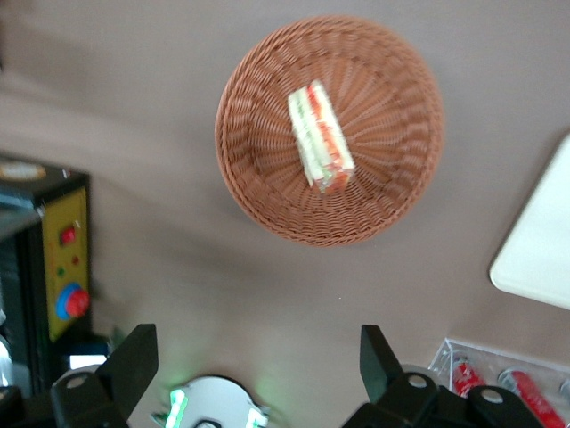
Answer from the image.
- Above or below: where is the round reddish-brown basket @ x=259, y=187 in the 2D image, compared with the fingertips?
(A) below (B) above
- (B) above
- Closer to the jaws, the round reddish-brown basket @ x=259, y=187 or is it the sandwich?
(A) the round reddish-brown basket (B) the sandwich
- (B) the sandwich
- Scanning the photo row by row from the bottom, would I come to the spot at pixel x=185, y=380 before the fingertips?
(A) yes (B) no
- (A) yes
